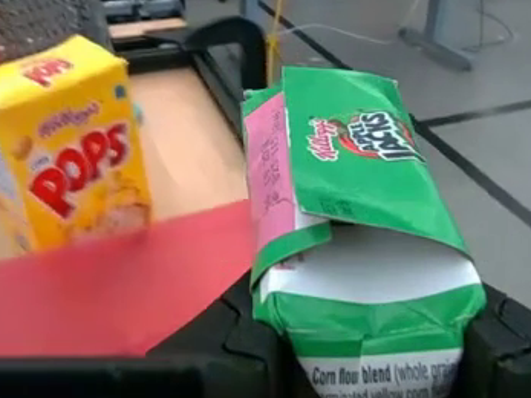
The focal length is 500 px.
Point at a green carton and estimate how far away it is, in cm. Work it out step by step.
Location: (364, 277)
Opposite edges: (256, 259), (466, 249)
Apparent size = sqrt((466 - 256)**2 + (259 - 249)**2) = 210 px
Physical size ~ 3.1 cm
Distance from the camera = focal length * physical size / apparent size = 500 * 3.1 / 210 = 7.4 cm
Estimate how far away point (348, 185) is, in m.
0.079
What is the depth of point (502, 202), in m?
1.794
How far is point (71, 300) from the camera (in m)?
0.230
